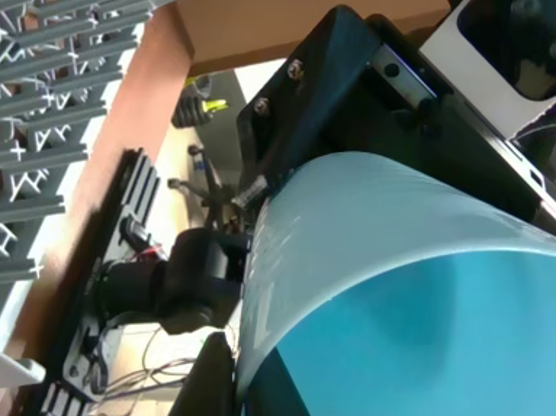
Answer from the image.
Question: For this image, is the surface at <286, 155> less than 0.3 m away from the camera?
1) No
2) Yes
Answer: 2

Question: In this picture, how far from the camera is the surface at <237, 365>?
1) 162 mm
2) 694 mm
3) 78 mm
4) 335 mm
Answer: 3

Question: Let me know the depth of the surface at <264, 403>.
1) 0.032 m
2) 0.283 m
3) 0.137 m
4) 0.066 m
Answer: 4

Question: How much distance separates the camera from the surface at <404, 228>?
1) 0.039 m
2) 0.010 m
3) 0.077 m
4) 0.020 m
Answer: 3

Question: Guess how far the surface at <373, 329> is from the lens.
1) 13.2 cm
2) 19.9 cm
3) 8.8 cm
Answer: 1

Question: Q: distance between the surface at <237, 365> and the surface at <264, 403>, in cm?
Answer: 1.3 cm

